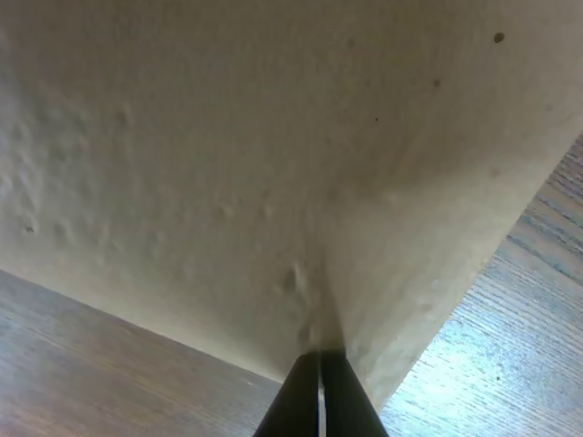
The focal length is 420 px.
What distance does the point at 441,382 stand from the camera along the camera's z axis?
211 millimetres

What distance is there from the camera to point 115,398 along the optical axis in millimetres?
250

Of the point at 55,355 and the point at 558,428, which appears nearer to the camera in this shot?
the point at 558,428

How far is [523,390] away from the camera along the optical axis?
0.672 ft

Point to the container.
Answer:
(236, 142)

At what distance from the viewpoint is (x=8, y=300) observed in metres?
0.236

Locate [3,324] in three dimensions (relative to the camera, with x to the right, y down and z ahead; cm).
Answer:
(-15.8, 5.8, 24.3)

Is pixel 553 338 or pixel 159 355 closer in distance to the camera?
pixel 553 338

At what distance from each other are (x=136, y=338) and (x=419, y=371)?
150 millimetres

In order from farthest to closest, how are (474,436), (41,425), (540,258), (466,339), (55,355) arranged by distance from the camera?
(41,425)
(55,355)
(474,436)
(466,339)
(540,258)

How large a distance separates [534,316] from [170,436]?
0.213 meters

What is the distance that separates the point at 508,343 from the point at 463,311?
29 millimetres

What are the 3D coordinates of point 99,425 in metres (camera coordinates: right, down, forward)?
(-0.114, 0.124, 0.261)

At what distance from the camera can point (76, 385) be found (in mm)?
251

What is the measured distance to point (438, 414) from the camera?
21.9 cm

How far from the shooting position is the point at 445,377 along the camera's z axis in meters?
0.210

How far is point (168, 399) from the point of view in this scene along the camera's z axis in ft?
0.803

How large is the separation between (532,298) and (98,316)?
0.217 metres
